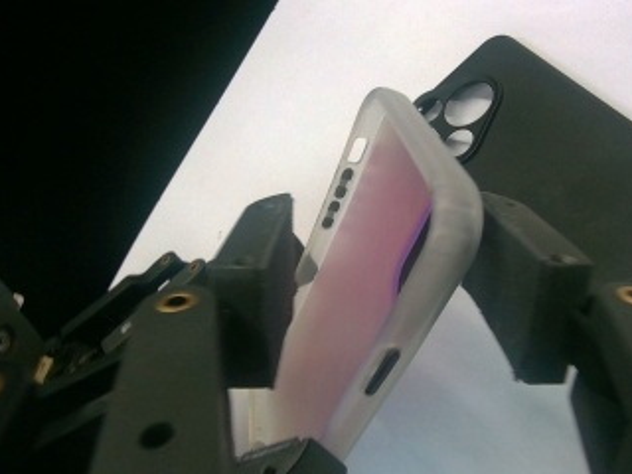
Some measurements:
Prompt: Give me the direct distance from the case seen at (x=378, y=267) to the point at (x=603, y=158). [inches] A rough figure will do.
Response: 5

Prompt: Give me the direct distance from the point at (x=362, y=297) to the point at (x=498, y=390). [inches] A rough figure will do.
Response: 4

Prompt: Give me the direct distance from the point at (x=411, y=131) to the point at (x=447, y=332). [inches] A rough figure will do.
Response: 5

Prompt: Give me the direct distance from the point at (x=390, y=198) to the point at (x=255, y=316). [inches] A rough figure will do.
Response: 2

